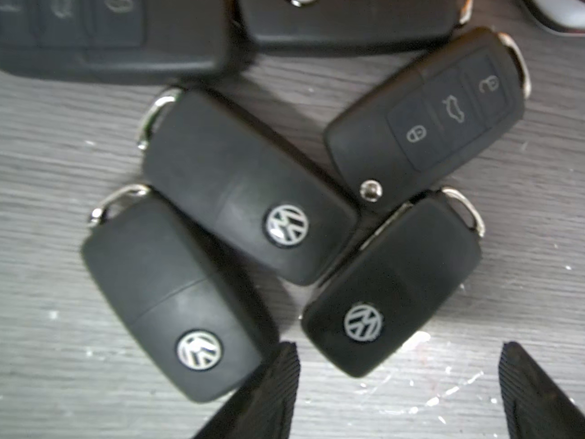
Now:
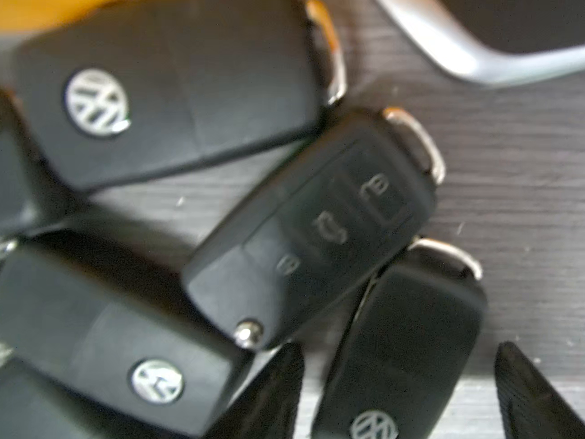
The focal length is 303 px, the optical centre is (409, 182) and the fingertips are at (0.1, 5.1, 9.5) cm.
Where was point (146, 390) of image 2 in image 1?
[277, 231]
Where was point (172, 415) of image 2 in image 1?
[291, 258]
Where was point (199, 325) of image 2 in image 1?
[328, 182]
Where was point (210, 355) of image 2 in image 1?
[336, 206]
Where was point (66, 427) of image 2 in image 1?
[189, 263]
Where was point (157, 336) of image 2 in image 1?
[295, 185]
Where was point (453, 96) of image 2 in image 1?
[534, 40]
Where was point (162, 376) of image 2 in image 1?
[292, 220]
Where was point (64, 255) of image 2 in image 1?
[226, 103]
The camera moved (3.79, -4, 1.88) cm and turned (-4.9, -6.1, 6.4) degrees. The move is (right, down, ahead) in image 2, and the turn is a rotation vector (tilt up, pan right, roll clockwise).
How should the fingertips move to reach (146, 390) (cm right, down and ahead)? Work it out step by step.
Match in image 1: (277, 231)
Lens distortion: small
Without the rotation = (277, 231) rotated by (4.9, 6.1, -6.4) degrees = (320, 215)
Shift in y = 215 − 390 = -175 px
Pixels from centre = 215 − 182 = 33 px
Depth = (focal length × move down − pixels from centre × move ahead) ÷ shift = (303 × (-4) − 33 × 1.88) ÷ (-175) = (-1212 − 62.04) ÷ (-175) = -1274.04 ÷ (-175) = 7.3 cm
Right of the camera ≈ -6.3 cm
Down from the camera ≈ 4.7 cm
Offset = (right, down, depth) − fingertips = (-6.3, 4.7, 7.3) − (0.1, 5.1, 9.5) = (-6.4, -0.4, -2.2) cm
Would closing now pinch that exact spot? no
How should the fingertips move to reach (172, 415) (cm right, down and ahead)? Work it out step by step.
Match in image 1: (291, 258)
Lens distortion: small
Without the rotation = (291, 258) rotated by (4.9, 6.1, -6.4) degrees = (336, 239)
Shift in y = 239 − 415 = -176 px
Pixels from centre = 239 − 182 = 57 px
Depth = (focal length × move down − pixels from centre × move ahead) ÷ shift = (303 × (-4) − 57 × 1.88) ÷ (-176) = (-1212 − 107.16) ÷ (-176) = -1319.16 ÷ (-176) = 7.5 cm
Right of the camera ≈ -5.9 cm
Down from the camera ≈ 5.4 cm
Offset = (right, down, depth) − fingertips = (-5.9, 5.4, 7.5) − (0.1, 5.1, 9.5) = (-6.0, 0.3, -2.0) cm
Would closing now pinch that exact spot? no
